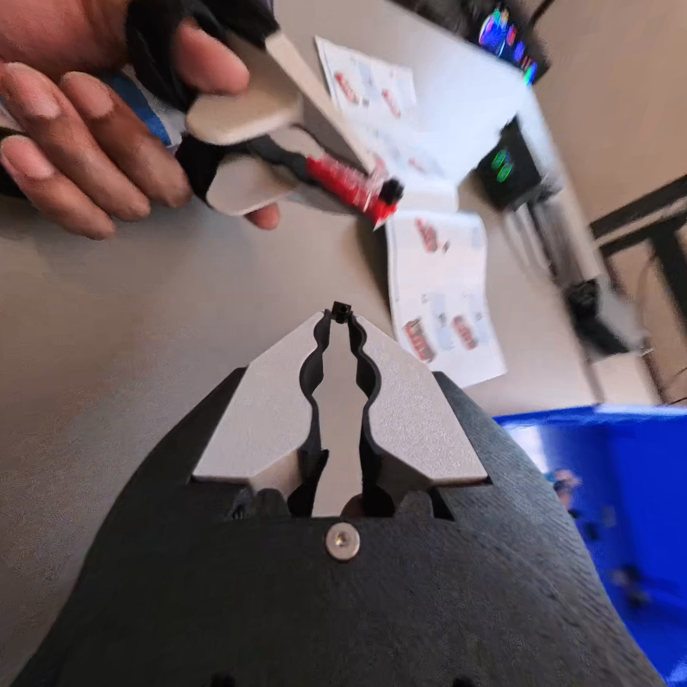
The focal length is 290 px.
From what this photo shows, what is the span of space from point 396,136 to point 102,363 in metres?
0.34

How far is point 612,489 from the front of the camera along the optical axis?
33.3 centimetres

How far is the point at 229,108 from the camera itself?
0.12 metres

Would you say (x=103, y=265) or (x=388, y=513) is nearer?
(x=103, y=265)

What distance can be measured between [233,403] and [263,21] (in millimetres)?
154

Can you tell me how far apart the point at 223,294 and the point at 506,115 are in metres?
0.55

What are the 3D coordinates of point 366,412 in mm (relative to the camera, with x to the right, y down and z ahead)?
(6, 19, 81)

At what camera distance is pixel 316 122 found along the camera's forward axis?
0.13 metres

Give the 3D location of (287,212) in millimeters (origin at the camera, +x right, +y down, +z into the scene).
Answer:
(-44, -104, 229)

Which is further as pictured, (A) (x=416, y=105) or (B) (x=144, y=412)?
(A) (x=416, y=105)

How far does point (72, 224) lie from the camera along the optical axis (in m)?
0.13

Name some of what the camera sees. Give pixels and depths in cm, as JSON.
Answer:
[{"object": "grey tabletop", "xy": [149, 297], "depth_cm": 17.0}, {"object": "blue bin", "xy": [613, 502], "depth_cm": 32.9}]

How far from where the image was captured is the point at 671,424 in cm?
31.7

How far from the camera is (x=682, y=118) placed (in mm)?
1676

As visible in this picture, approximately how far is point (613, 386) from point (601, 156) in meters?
2.52

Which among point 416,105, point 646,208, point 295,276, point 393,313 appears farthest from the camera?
point 646,208

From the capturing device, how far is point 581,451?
325mm

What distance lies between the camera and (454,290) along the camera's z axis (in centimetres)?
28.7
